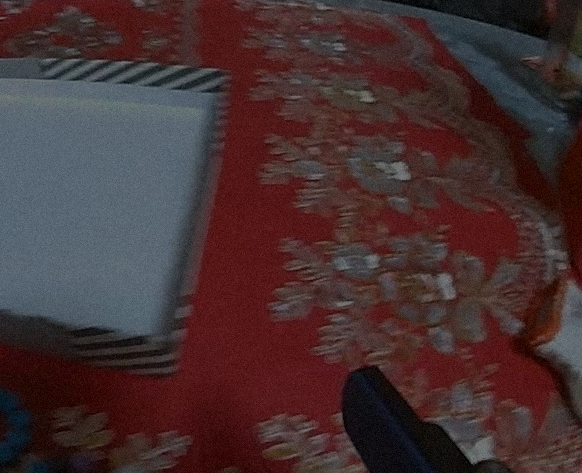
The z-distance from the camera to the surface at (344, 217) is 304 mm.
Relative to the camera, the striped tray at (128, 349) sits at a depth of 188 mm.
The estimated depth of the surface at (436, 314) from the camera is 265 mm.
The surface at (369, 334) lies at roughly 248 mm from the camera.
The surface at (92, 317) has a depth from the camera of 218 mm.
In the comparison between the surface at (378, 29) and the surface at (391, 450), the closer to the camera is the surface at (391, 450).
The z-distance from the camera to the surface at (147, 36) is 449 mm.
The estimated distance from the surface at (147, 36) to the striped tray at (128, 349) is 371 mm.
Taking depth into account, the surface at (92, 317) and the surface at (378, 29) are 482 mm apart.
